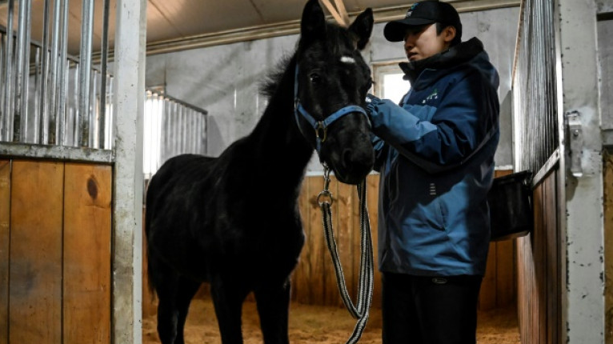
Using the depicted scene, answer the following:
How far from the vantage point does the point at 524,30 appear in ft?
8.60

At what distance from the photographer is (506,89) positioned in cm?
514

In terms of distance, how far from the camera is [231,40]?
6.33 meters

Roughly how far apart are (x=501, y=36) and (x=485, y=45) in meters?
0.27

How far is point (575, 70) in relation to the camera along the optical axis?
1.01 metres

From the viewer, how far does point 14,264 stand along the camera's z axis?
47.0 inches

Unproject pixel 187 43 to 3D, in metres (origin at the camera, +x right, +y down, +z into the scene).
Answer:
(-1.78, -1.92, 6.51)

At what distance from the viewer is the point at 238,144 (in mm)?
2270

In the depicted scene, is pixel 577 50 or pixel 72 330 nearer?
pixel 577 50

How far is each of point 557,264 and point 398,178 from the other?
49cm

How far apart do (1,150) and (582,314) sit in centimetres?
150

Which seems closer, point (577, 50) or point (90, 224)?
point (577, 50)

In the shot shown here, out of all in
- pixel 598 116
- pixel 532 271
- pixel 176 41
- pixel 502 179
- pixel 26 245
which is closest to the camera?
pixel 598 116

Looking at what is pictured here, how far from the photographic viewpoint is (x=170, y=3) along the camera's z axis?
5.60 meters

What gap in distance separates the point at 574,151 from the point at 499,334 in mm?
2861

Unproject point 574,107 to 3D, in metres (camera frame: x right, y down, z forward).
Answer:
(0.61, -0.15, 1.01)

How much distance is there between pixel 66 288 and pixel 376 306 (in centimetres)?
363

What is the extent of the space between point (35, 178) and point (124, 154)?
262mm

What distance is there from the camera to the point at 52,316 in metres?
1.26

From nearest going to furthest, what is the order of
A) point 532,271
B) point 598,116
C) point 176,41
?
1. point 598,116
2. point 532,271
3. point 176,41

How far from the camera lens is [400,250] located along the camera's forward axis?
1.32 meters

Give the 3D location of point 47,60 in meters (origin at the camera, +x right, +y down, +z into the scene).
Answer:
(-0.90, -0.39, 1.50)

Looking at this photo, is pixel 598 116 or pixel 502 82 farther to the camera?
pixel 502 82
